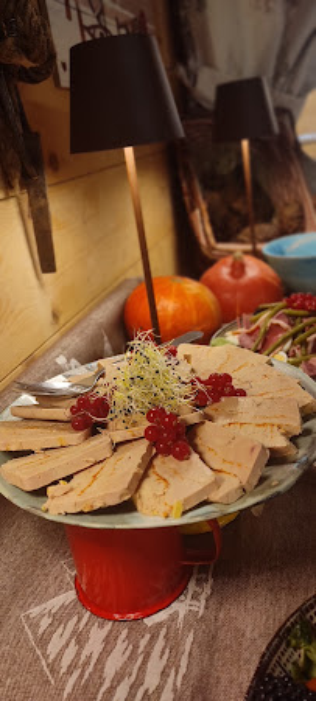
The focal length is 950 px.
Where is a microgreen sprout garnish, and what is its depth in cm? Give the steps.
Pixel: (148, 381)
Endpoints: (109, 409), (176, 358)
Span in the image = √((176 - 109)² + (409 - 358)²) = 84 px
True span ≈ 6.9 cm
Depth = focal length · true span / span in the image = 950 · 6.9 / 84 = 78.0 cm
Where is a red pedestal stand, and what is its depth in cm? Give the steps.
Pixel: (131, 569)
Endpoints: (77, 574), (217, 557)
Span in the image = √((217 - 77)² + (574 - 557)²) = 141 px
True span ≈ 11.3 cm
Depth = focal length · true span / span in the image = 950 · 11.3 / 141 = 76.1 cm
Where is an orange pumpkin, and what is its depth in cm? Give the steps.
Pixel: (173, 308)
Endpoints: (125, 308), (218, 308)
Span in the image = 218 - 125 = 93 px
True span ≈ 12.3 cm
Depth = focal length · true span / span in the image = 950 · 12.3 / 93 = 125.6 cm
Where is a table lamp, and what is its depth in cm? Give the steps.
Pixel: (123, 111)
Endpoints: (111, 36), (158, 341)
Span in the image = √((158 - 111)² + (341 - 36)²) = 309 px
True span ≈ 31.8 cm
Depth = focal length · true span / span in the image = 950 · 31.8 / 309 = 97.8 cm
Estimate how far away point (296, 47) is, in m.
1.727
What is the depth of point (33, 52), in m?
0.942
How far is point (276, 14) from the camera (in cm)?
170.4
